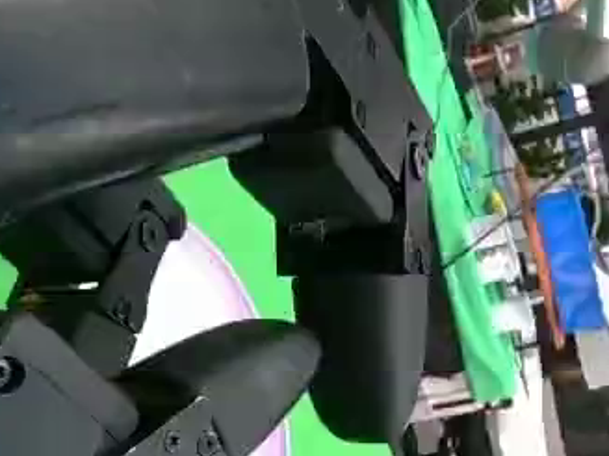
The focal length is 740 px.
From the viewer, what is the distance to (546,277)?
116.0 cm

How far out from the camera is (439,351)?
116.4 centimetres

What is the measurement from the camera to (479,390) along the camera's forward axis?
1.165 metres

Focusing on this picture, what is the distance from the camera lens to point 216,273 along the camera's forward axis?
0.424 meters

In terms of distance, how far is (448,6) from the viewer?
130.6cm

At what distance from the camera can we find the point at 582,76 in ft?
5.591

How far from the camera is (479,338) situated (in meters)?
1.135

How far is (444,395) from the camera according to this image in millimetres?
1196

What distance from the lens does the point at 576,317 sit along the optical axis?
3.832ft
